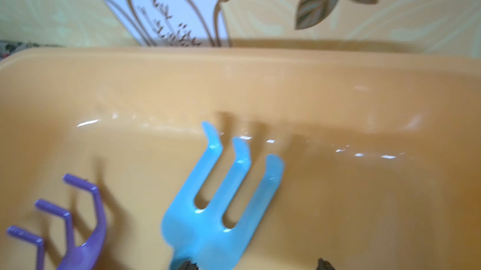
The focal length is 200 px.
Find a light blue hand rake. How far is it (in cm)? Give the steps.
Pixel: (205, 243)
Endpoints: (168, 209), (249, 242)
Apparent span = sqrt((249 - 168)^2 + (242 - 209)^2) = 87 px
True span: about 6.9 cm
Distance = focal length * true span / apparent span = 200 * 6.9 / 87 = 15.9 cm
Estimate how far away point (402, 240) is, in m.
0.125
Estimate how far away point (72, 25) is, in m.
0.241
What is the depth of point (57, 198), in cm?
18.2
